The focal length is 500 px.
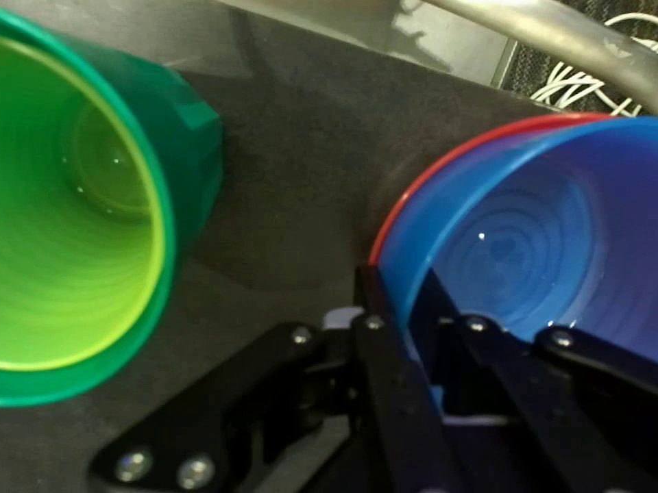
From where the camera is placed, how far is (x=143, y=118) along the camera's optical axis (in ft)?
0.315

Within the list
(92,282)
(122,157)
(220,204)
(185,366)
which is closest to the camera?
(92,282)

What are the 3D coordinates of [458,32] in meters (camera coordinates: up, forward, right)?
(0.427, 1.015, 0.258)

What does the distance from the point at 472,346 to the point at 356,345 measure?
0.027 m

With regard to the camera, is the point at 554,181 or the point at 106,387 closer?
the point at 554,181

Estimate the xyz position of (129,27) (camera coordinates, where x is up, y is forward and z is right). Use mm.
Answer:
(84, 189, -76)

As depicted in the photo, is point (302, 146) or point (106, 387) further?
point (106, 387)

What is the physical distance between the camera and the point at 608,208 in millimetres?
199

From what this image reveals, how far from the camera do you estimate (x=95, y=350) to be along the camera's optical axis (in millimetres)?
116

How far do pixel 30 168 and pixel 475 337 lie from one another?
0.151 meters

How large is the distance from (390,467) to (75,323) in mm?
94

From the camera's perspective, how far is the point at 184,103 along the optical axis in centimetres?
15.6

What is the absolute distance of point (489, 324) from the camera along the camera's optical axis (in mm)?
129

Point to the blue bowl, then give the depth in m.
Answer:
[513,233], 0.212 m

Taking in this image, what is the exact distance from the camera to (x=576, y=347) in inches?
4.65

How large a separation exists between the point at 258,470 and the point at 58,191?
130mm

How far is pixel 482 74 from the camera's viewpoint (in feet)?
3.418

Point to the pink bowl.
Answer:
(486, 139)

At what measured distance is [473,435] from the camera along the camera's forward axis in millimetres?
92
